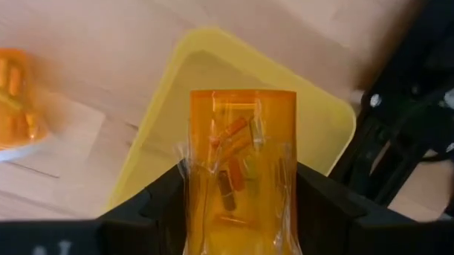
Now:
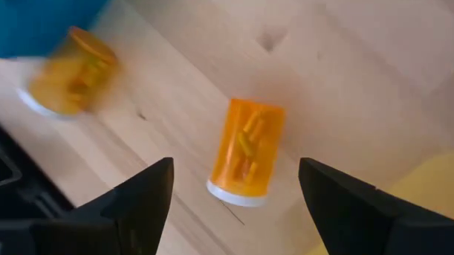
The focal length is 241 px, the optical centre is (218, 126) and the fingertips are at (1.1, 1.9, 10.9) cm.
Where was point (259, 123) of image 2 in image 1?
[13, 73]
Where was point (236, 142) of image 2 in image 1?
out of view
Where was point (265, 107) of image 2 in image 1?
[6, 52]
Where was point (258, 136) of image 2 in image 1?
[19, 86]
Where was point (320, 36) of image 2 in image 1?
out of view
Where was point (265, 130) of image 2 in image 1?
[22, 78]
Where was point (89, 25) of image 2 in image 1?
out of view
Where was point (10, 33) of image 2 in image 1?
out of view
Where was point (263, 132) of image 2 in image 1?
[22, 81]
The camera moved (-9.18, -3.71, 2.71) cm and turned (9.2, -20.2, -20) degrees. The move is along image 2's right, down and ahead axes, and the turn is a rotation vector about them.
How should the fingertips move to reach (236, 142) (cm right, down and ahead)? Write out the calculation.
Match in image 1: out of view, so can't triangulate
Estimated depth: about 16.3 cm
Right of the camera = (x - centre x) * depth / focal length = (236 - 218) * 16.3 / 241 = 1.2 cm
Down from the camera = (y - centre y) * depth / focal length = (142 - 126) * 16.3 / 241 = 1.1 cm
Offset = (right, down, depth) - fingertips = (1.2, 1.1, 16.3) - (1.1, 1.9, 10.9) = (0.1, -0.8, 5.4) cm
Would the fingertips close on that exact spot? no
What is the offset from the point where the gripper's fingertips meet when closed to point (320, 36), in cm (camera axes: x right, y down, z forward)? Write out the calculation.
Match in image 1: out of view, so can't triangulate
Estimated depth: about 17.5 cm
Right of the camera = (x - centre x) * depth / focal length = (320 - 218) * 17.5 / 241 = 7.4 cm
Down from the camera = (y - centre y) * depth / focal length = (36 - 126) * 17.5 / 241 = -6.5 cm
Offset = (right, down, depth) - fingertips = (7.4, -6.5, 17.5) - (1.1, 1.9, 10.9) = (6.3, -8.4, 6.6) cm
Would the fingertips close on that exact spot? no
